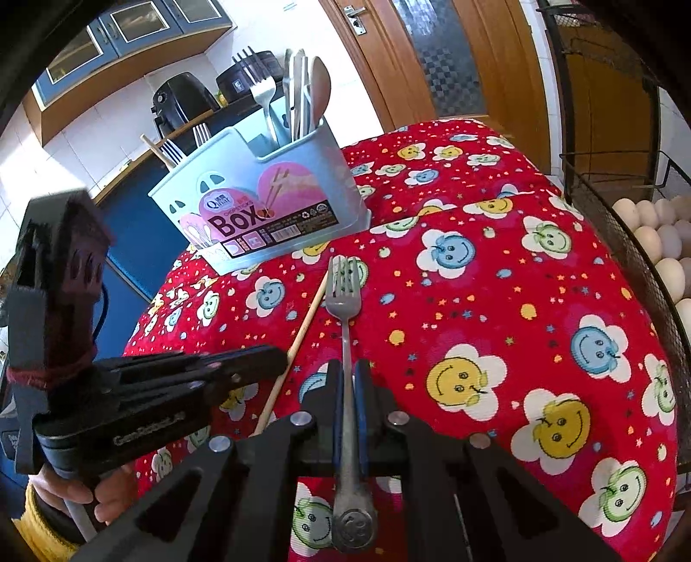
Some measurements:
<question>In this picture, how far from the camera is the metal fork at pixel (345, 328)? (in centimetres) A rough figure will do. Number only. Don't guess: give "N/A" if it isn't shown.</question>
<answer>16</answer>
